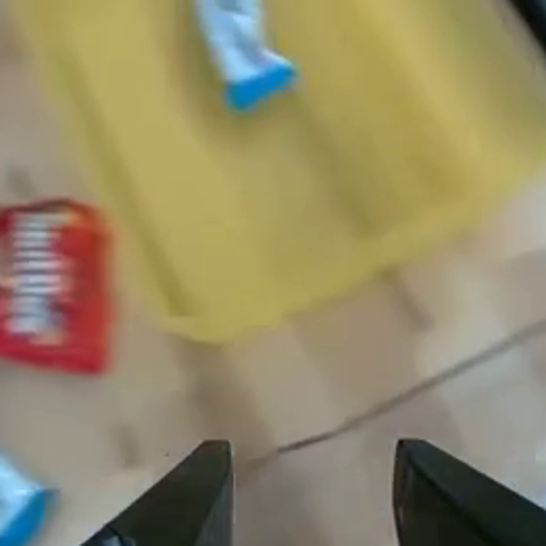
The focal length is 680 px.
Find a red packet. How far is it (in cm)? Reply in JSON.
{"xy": [34, 319], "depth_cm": 30.4}
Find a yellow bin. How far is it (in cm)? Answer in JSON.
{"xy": [271, 201], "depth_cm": 33.4}
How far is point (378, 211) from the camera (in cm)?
33.3
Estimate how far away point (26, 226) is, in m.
0.310
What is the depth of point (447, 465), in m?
0.094
